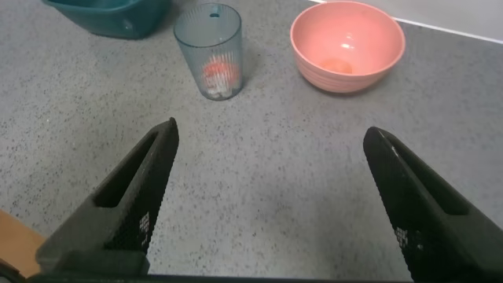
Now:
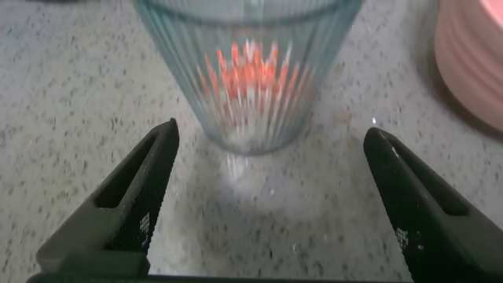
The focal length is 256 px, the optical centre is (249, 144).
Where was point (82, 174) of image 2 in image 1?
[149, 109]
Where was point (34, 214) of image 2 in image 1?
[131, 122]
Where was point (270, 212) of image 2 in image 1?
[224, 120]
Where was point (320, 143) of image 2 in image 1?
[248, 96]
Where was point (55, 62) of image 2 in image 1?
[134, 66]
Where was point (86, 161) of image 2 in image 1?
[150, 104]
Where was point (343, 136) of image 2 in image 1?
[258, 93]
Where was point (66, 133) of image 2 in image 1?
[141, 94]
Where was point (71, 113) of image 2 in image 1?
[143, 86]
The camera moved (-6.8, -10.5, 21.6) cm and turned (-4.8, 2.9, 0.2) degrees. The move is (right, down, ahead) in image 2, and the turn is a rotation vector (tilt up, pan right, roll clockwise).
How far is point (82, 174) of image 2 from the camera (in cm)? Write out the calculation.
Same point in image 1: (149, 109)
Lens distortion: small
With the camera's turn undone = (149, 109) rotated by (4.8, -2.9, -0.2) degrees = (132, 86)
Disparity in y = 86 - 174 = -88 px
Pixels from centre = 86 - 144 = -58 px
Depth = (focal length * move down - pixels from centre * move ahead) / disparity = (256 * (-10.5) - (-58) * 21.6) / (-88) = (-2688 - (-1252.8)) / (-88) = -1435.2 / (-88) = 16.3 cm
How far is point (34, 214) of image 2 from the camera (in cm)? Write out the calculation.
Same point in image 1: (131, 122)
Lens distortion: small
With the camera's turn undone = (131, 122) rotated by (4.8, -2.9, -0.2) degrees = (113, 100)
Disparity in y = 100 - 214 = -114 px
Pixels from centre = 100 - 144 = -44 px
Depth = (focal length * move down - pixels from centre * move ahead) / disparity = (256 * (-10.5) - (-44) * 21.6) / (-114) = (-2688 - (-950.4)) / (-114) = -1737.6 / (-114) = 15.2 cm
